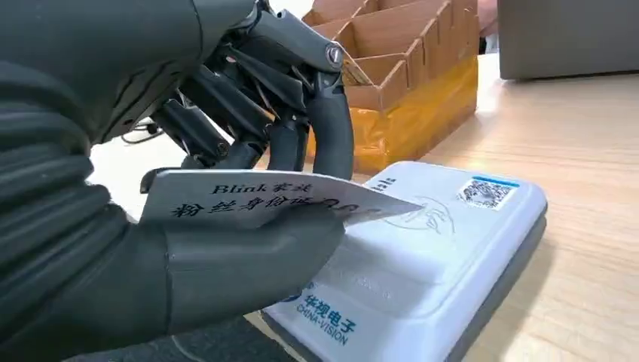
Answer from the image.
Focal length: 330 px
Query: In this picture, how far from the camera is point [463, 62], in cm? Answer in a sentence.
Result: That's 26.9 cm.
